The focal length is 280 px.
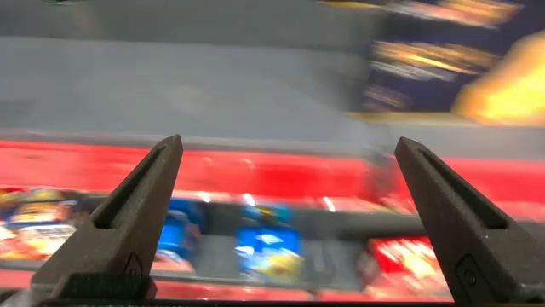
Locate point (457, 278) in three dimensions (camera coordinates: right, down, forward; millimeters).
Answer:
(56, 38, 83)

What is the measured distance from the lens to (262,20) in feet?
1.156

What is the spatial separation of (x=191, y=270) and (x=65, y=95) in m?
0.415

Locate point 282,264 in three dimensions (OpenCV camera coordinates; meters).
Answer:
(0.022, 0.207, 0.512)

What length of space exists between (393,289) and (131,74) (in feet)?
1.793

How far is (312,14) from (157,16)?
201 mm

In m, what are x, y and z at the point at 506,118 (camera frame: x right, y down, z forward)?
(0.205, -0.029, 0.239)

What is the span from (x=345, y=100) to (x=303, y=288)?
0.435m

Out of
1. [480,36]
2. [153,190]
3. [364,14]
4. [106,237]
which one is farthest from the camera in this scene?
[364,14]

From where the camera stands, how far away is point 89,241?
0.070 metres

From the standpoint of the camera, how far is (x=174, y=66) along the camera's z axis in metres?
0.292

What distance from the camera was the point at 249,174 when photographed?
0.231 m

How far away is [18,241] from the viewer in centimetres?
51.6

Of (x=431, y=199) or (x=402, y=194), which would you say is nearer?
(x=431, y=199)

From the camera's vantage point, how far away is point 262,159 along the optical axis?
22.5cm

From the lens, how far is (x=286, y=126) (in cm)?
23.8

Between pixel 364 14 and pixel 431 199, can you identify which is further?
pixel 364 14

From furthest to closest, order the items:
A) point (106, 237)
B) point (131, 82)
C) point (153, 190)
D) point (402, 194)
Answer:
point (131, 82) → point (402, 194) → point (153, 190) → point (106, 237)

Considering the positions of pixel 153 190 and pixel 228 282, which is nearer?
pixel 153 190

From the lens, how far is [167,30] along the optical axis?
33.9cm

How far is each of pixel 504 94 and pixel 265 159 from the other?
0.200 meters

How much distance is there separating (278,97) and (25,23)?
0.335 meters

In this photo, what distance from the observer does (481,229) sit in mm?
76
